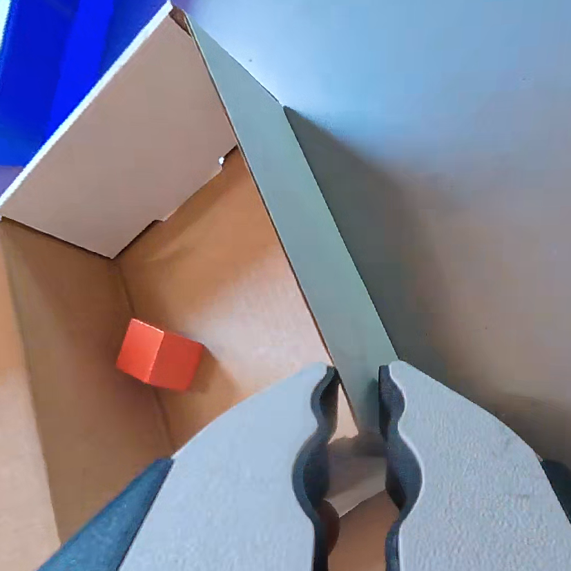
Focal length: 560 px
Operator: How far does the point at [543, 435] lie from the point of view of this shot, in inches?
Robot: Approx. 5.4 inches.
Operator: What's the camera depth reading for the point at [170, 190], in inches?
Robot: Approx. 9.8 inches.
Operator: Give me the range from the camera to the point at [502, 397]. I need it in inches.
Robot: Approx. 5.8 inches.
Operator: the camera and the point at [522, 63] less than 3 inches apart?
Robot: No.
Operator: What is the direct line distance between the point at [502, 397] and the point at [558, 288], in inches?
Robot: Approx. 1.3 inches.
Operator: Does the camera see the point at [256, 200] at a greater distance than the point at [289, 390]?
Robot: Yes.
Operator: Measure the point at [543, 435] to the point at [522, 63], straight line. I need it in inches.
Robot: Approx. 4.4 inches.
